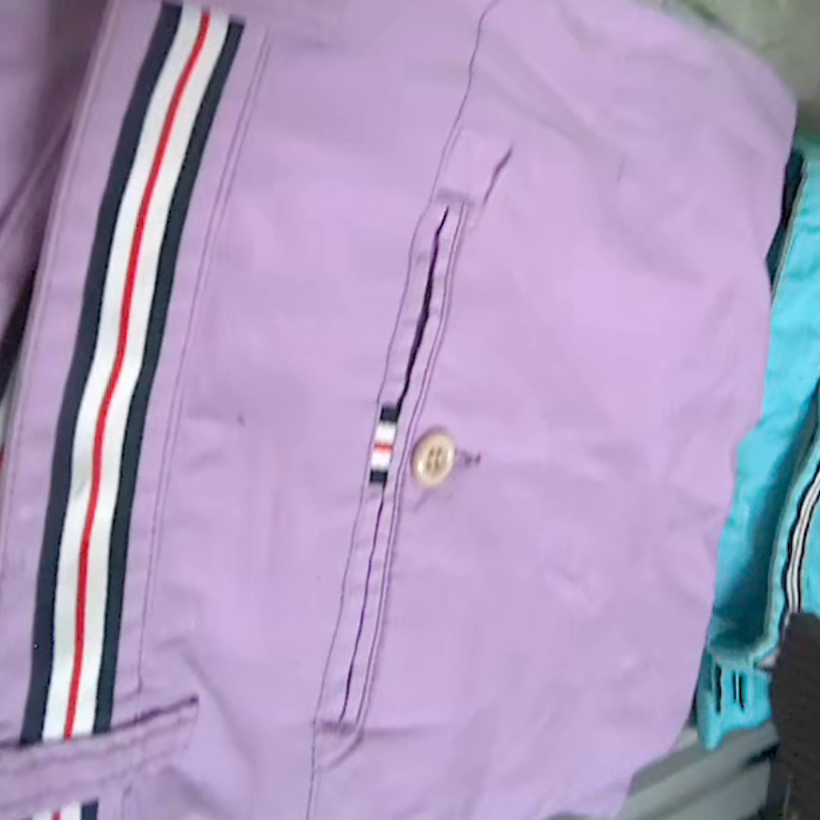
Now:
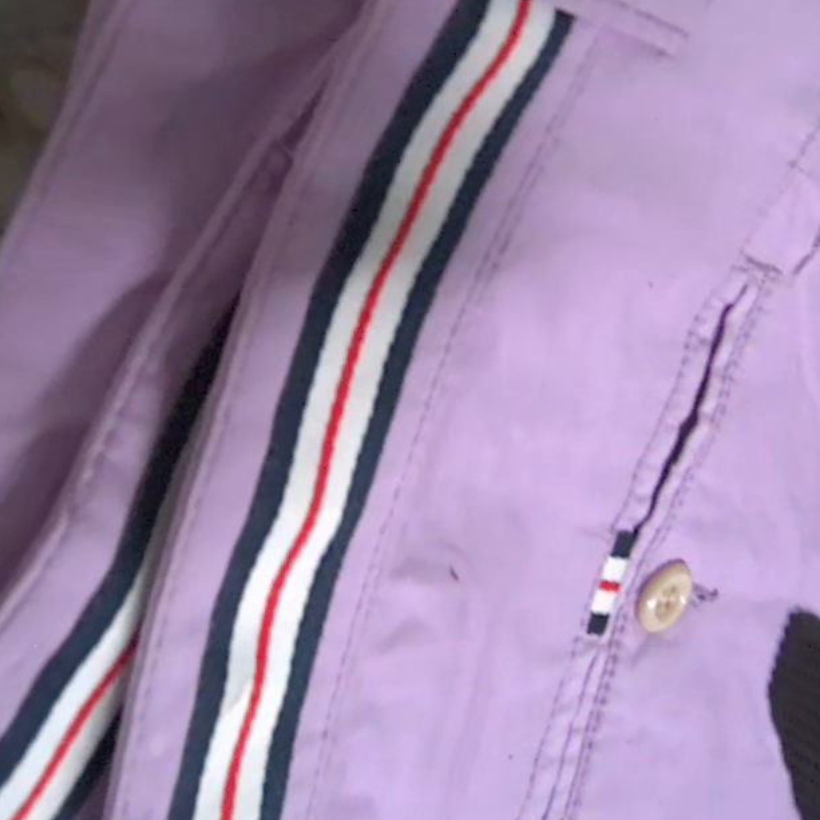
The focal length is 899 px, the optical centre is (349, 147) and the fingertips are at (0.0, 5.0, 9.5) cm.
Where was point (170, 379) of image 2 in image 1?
[15, 276]
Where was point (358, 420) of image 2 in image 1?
[145, 295]
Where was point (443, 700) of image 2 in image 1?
[249, 517]
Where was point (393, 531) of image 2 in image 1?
[187, 380]
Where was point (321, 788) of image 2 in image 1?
[156, 571]
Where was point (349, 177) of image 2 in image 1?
[110, 133]
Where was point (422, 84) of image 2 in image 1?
[147, 72]
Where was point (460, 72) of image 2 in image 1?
[172, 62]
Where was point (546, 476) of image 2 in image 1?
[310, 354]
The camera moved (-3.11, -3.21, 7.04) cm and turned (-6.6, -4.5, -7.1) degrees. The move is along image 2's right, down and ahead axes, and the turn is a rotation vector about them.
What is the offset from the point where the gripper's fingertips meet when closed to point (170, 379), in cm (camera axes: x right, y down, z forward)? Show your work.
Match in image 1: (15, 276)
Lens distortion: small
Without the rotation = (15, 276) rotated by (6.6, 4.5, 7.1) degrees = (89, 133)
Parallax in y = 133 - 379 = -246 px
Pixels from centre = 133 - 147 = -14 px
Depth = (focal length × move down - pixels from centre × move ahead) / parallax = (899 × (-3.21) - (-14) × 7.04) / (-246) = (-2885.79 - (-98.56)) / (-246) = -2787.23 / (-246) = 11.3 cm
Right of the camera ≈ -2.2 cm
Down from the camera ≈ 2.7 cm
From the fingertips = (right, down, depth) - fingertips = (-2.2, 2.7, 11.3) - (0.0, 5.0, 9.5) = (-2.2, -2.3, 1.8) cm
If I closed now, would that point be between the fingertips? no
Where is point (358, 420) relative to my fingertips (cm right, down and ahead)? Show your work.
Match in image 1: (145, 295)
Lens distortion: small
Without the rotation = (145, 295) rotated by (6.6, 4.5, 7.1) degrees = (210, 168)
Parallax in y = 168 - 420 = -252 px
Pixels from centre = 168 - 147 = 21 px
Depth = (focal length × move down - pixels from centre × move ahead) / parallax = (899 × (-3.21) - 21 × 7.04) / (-252) = (-2885.79 - 147.84) / (-252) = -3033.63 / (-252) = 12.0 cm
Right of the camera ≈ 0.1 cm
Down from the camera ≈ 3.4 cm
From the fingertips = (right, down, depth) - fingertips = (0.1, 3.4, 12.0) - (0.0, 5.0, 9.5) = (0.1, -1.6, 2.5) cm
If I closed now, would that point be between the fingertips? no
